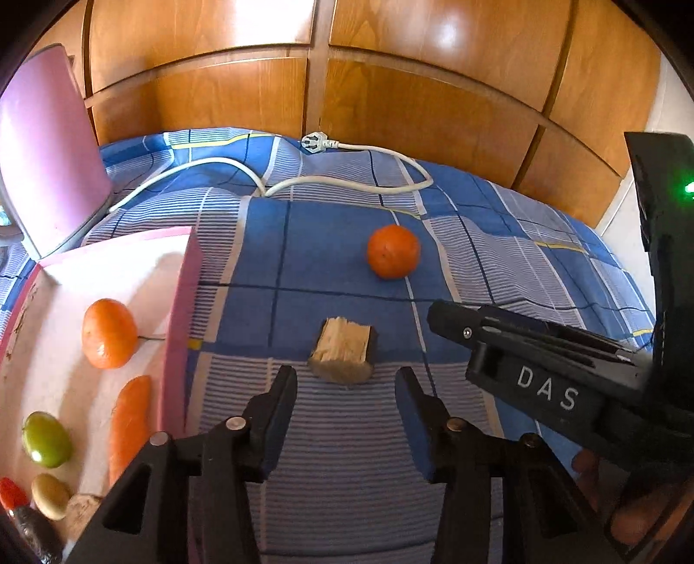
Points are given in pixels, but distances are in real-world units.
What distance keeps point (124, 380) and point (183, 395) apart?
0.143 ft

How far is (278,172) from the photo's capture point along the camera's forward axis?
0.276 meters

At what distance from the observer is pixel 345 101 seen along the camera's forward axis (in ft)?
0.956

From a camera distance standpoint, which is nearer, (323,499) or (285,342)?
(323,499)

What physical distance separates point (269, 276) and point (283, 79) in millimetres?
291

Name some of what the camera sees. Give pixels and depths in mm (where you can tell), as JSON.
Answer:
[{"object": "carrot", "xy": [128, 421]}, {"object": "green fruit", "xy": [47, 439]}, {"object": "pink-rimmed white tray", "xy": [178, 304], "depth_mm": 121}, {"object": "tan cut chunk", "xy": [343, 352], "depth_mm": 124}, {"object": "loose orange", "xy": [394, 250], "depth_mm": 178}]

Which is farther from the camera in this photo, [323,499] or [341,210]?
[341,210]

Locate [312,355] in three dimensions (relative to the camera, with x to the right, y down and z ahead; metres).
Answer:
(-0.015, 0.026, 0.127)

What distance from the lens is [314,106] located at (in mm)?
297

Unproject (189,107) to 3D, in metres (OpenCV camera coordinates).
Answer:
(-0.222, -0.280, 0.256)

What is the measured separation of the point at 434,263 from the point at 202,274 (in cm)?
18.4

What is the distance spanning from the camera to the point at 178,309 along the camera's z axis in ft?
0.401

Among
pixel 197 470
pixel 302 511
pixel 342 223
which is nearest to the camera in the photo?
pixel 197 470

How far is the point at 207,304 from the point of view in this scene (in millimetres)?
157

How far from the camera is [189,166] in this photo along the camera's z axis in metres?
0.264

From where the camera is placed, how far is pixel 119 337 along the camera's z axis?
10.3 centimetres

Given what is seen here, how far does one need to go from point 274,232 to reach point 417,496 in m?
0.202

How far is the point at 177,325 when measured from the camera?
0.386 feet
